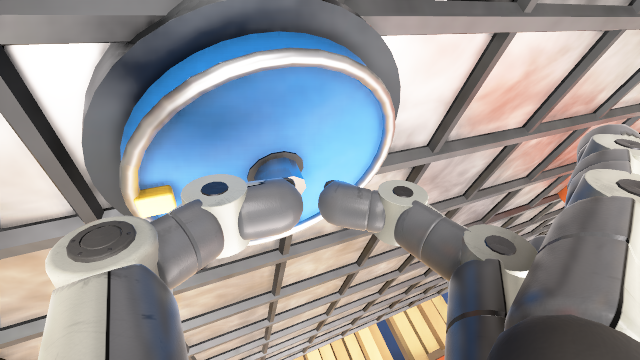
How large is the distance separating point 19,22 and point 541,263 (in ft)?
0.56

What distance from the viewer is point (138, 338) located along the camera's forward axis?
2.72 inches

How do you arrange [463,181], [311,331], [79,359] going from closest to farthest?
[79,359] < [463,181] < [311,331]

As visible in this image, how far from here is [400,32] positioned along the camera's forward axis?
0.17 m

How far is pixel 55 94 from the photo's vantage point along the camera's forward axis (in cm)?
14.0

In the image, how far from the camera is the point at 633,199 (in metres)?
0.07

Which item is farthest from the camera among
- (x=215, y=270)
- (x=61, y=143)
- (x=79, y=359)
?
(x=215, y=270)

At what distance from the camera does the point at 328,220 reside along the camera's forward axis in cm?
13.7

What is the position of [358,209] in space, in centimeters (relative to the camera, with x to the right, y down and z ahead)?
(1.6, 1.2, 13.0)

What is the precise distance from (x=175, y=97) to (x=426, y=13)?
13.9 cm

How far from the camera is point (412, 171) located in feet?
1.08

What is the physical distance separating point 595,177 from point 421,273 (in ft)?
2.54

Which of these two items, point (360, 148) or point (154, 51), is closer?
point (154, 51)

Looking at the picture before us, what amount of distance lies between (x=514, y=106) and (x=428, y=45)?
167 mm

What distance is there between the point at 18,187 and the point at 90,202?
0.107 feet

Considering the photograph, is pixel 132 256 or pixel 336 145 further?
pixel 336 145

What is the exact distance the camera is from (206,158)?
16.0 cm

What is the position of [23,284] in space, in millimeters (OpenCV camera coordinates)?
(-219, 77, 229)

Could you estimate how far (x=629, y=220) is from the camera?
0.06 metres

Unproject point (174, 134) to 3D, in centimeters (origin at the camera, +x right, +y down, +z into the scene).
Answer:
(-6.6, -2.1, 14.1)

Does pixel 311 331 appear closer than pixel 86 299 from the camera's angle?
No

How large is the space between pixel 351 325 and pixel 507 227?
20.68 inches

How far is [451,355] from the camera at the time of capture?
7.9 centimetres
